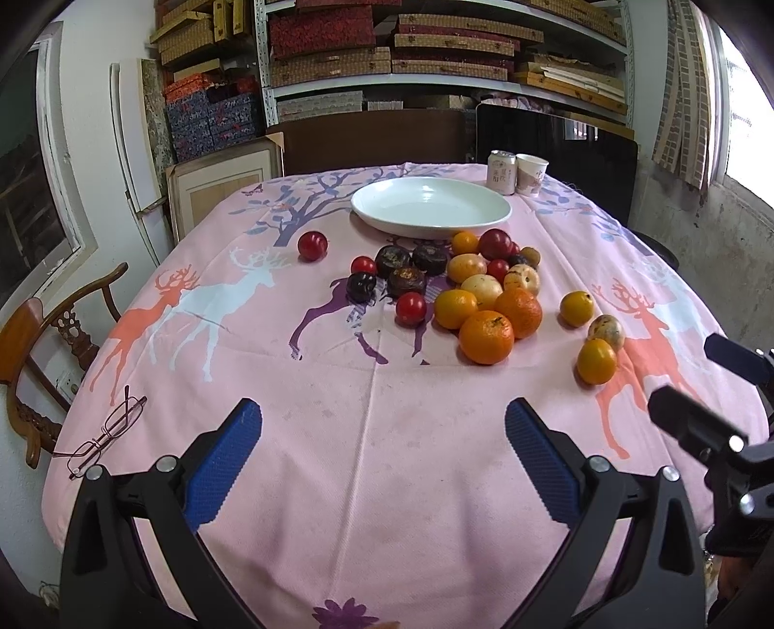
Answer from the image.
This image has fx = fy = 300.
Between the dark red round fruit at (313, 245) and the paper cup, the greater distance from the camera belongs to the paper cup.
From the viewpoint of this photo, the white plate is four hundred eighty-one millimetres away.
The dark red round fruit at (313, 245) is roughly thirty-nine millimetres across.
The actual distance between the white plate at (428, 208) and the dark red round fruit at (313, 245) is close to two hundred twenty-four millimetres.
